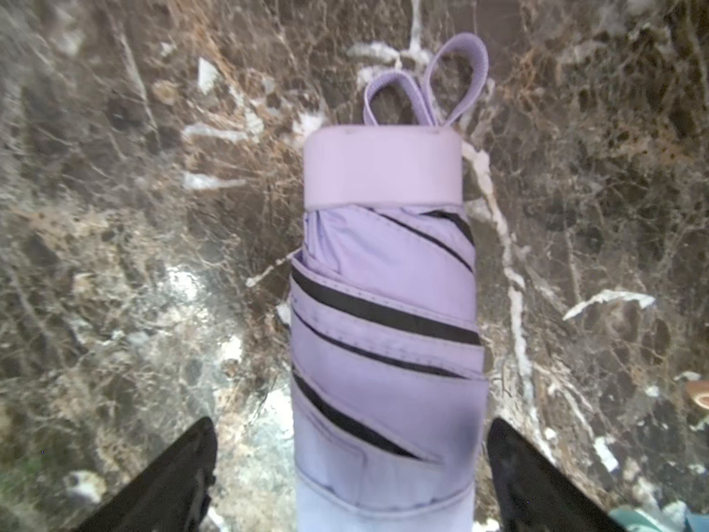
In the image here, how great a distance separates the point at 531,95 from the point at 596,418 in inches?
5.38

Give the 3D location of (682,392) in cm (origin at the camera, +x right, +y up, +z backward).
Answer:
(15.2, -5.5, -14.0)

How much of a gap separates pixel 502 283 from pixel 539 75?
7.8 centimetres

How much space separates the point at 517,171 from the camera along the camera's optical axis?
4.79 inches

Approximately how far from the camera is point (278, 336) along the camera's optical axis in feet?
0.399

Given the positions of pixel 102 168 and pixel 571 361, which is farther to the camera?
pixel 571 361

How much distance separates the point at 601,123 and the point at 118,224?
194 millimetres

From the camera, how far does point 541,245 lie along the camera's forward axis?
126 mm

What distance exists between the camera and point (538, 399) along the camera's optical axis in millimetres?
135

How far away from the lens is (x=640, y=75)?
12.1cm

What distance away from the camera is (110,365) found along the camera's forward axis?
11.8 centimetres

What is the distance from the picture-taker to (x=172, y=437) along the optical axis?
0.123 metres

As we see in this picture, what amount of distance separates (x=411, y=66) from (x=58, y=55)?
126mm

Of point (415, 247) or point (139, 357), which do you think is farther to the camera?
point (139, 357)

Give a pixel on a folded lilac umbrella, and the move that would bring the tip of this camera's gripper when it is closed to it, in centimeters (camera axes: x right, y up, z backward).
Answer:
(386, 322), offset (1.0, 3.4, 0.7)

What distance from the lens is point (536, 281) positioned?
128 mm

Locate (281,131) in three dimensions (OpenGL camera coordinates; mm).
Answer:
(-28, 48, -112)

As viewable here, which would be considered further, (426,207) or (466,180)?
(466,180)
